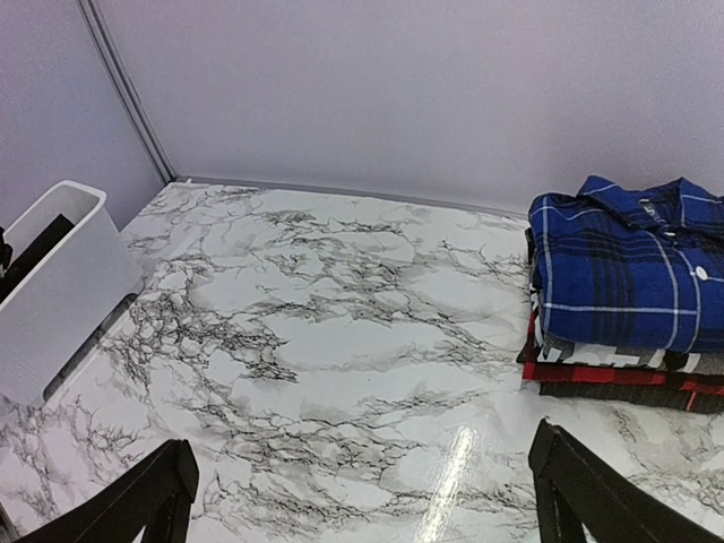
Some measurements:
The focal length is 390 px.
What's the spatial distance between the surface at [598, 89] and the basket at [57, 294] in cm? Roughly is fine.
74
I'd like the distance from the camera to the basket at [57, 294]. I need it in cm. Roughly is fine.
43
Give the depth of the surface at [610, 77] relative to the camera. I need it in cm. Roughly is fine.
34
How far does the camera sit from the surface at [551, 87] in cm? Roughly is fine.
39
